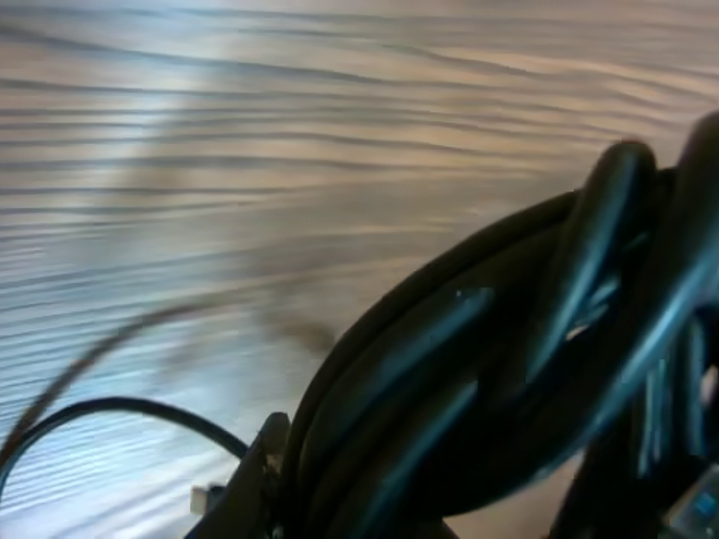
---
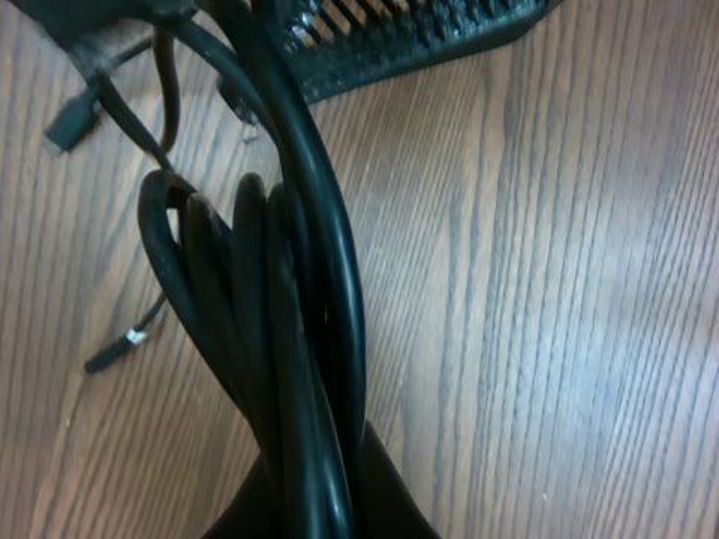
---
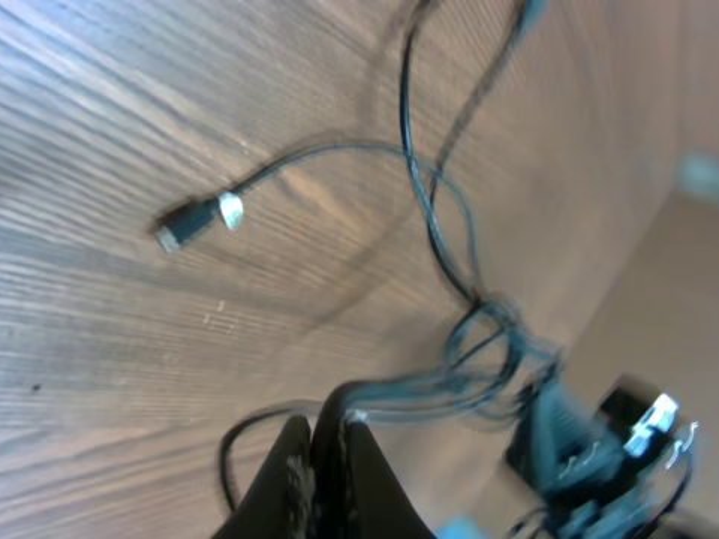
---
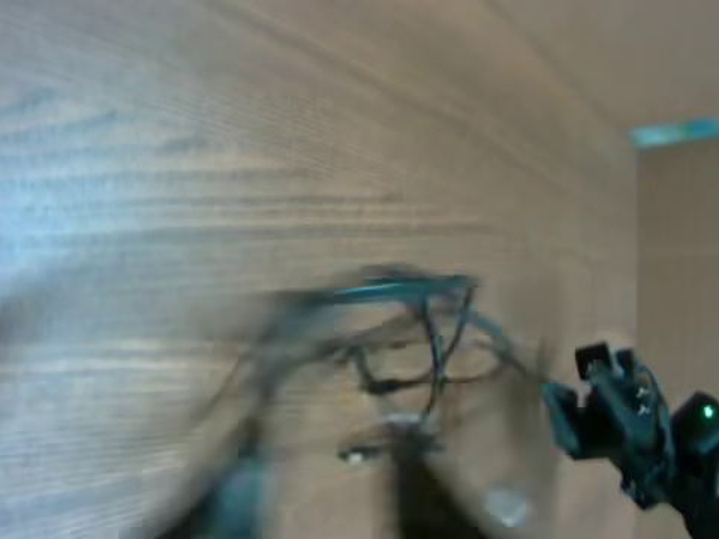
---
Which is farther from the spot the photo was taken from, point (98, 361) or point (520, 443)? Point (520, 443).
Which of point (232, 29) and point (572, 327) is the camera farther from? Point (572, 327).
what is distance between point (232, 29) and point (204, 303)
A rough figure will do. 17 centimetres.
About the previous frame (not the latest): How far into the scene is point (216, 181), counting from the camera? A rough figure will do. 22 centimetres.
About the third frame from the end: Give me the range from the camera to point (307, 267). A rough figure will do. 7 centimetres.
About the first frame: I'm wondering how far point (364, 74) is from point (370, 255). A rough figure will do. 7 centimetres.
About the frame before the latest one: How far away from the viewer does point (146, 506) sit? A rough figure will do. 29 centimetres.
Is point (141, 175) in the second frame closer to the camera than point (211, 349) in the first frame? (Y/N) N.
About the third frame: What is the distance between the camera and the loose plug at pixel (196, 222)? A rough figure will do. 22 centimetres.
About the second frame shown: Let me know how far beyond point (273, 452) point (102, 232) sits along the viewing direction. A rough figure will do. 17 centimetres.
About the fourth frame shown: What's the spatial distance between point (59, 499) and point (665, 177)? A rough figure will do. 107 centimetres.
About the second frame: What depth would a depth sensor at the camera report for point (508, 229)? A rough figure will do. 26 centimetres.
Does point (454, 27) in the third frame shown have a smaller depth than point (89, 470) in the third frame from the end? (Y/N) N.
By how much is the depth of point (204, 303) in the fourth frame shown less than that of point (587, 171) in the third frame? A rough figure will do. 29 centimetres.
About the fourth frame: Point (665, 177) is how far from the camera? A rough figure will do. 96 centimetres.
